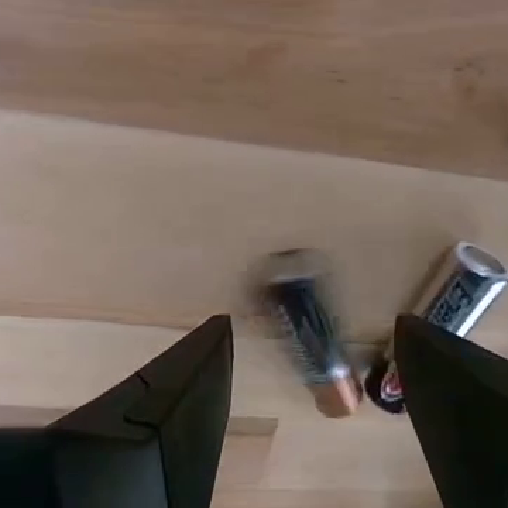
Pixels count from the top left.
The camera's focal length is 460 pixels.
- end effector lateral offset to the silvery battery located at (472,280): 1.4 inches to the right.
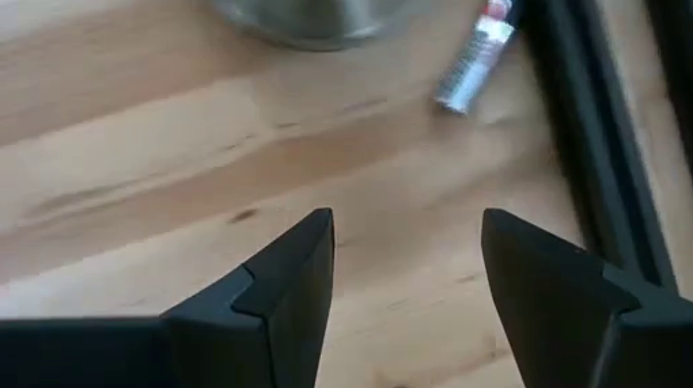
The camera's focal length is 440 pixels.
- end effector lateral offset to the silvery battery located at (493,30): 1.3 inches to the right.
